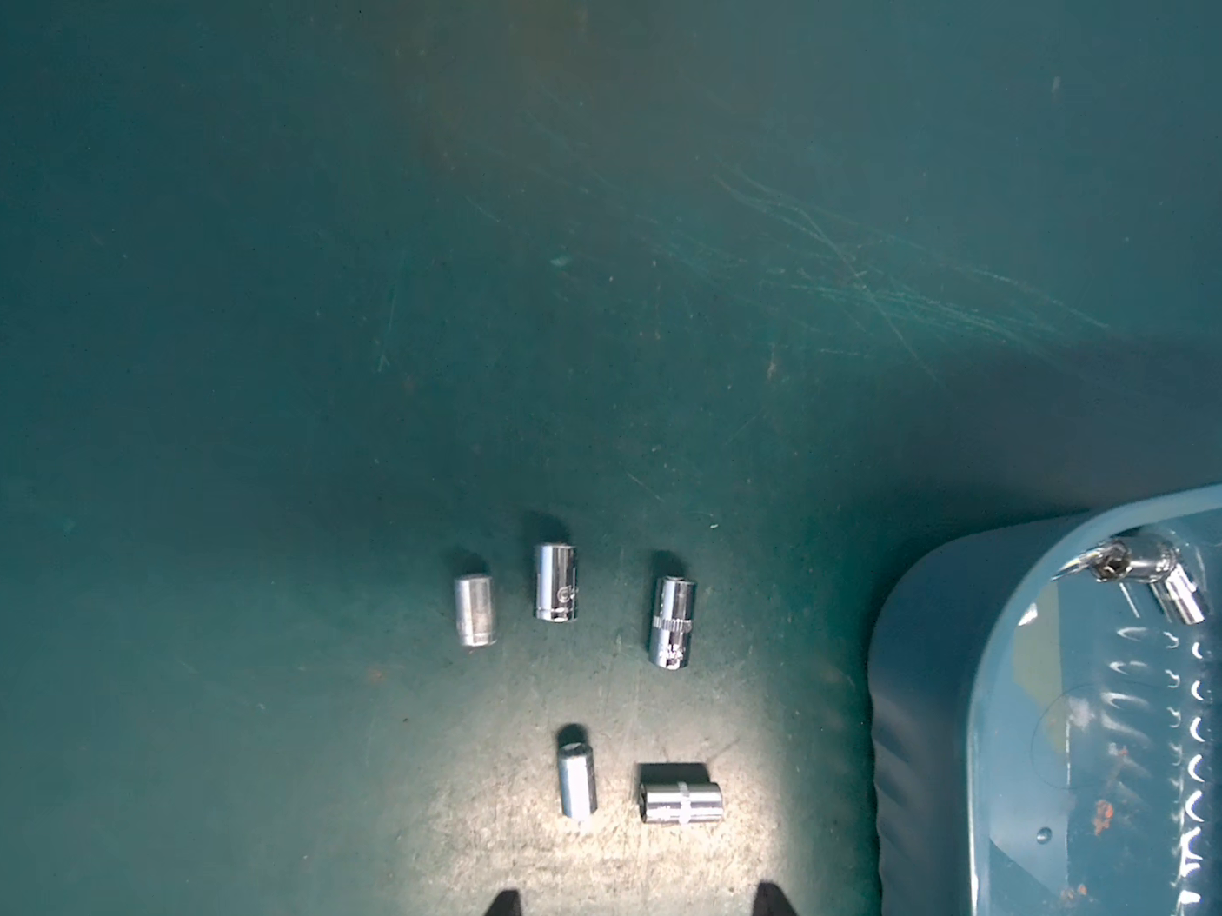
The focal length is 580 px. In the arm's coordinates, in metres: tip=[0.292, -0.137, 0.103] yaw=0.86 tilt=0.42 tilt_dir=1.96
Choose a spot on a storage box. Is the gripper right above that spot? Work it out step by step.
Storage box: pixel (924, 722)
Where the gripper would land: (585, 684)
Error right in the image ≈ 0.084 m
Error up in the image ≈ 0.000 m
Image right, in the arm's axes = (cos(yaw), sin(yaw)) = (cos(0.86), sin(0.86)) = (0.652, 0.758)
Image up, in the arm's axes = (-sin(yaw), cos(yaw)) = (-0.758, 0.652)
Move = error right × image right + error up × image up = 0.084 × (0.652, 0.758) + 0.000 × (-0.758, 0.652) = (0.055, 0.064) m
New position = tip + move = (0.292, -0.137) + (0.055, 0.064) = (0.347, -0.073) m
Length of the move = √(0.055² + 0.064²) = 0.084 m
Lined up (within 0.02 m)? 0.084 ≥ 0.02, so no
